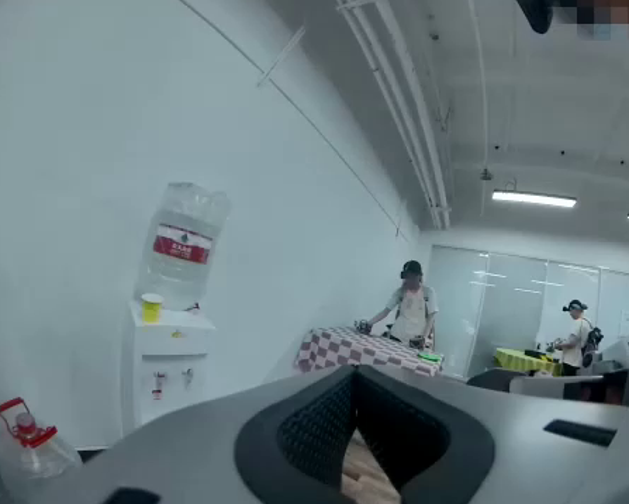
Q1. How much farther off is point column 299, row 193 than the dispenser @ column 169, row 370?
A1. 0.78 m.

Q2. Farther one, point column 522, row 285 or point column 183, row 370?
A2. Point column 522, row 285.

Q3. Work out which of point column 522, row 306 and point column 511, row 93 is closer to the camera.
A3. Point column 511, row 93.

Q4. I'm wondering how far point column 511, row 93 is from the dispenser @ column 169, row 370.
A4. 3.82 m.

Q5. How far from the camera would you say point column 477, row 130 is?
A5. 2.39 m.

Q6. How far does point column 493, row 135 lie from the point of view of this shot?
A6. 2.31 m.

